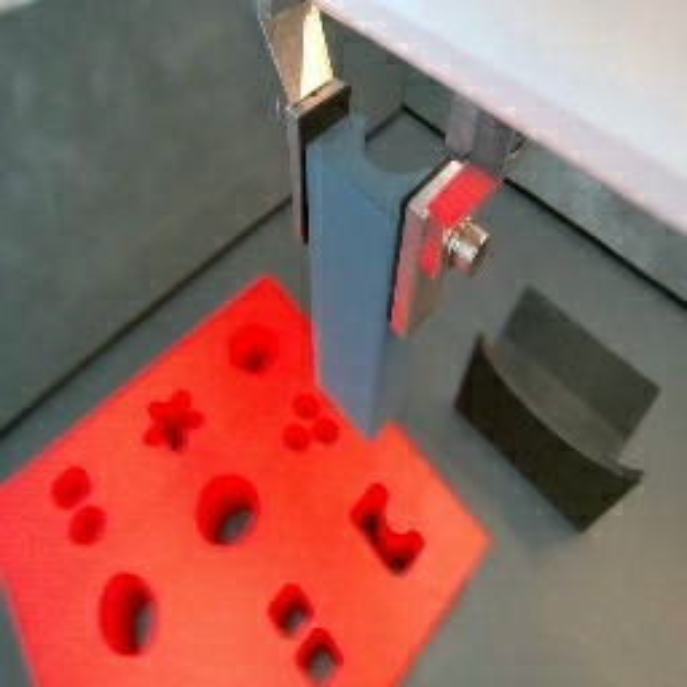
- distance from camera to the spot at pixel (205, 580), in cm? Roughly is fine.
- I'd say 24 cm.
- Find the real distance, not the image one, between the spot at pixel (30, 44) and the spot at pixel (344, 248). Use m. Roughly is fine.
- Around 0.36 m, point to point.
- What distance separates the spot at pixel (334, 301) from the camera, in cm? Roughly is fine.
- 15 cm, roughly.
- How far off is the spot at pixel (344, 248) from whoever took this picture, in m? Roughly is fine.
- The spot at pixel (344, 248) sits about 0.13 m away.
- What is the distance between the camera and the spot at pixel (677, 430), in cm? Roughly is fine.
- That's 35 cm.
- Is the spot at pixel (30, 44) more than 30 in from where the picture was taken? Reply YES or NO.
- NO
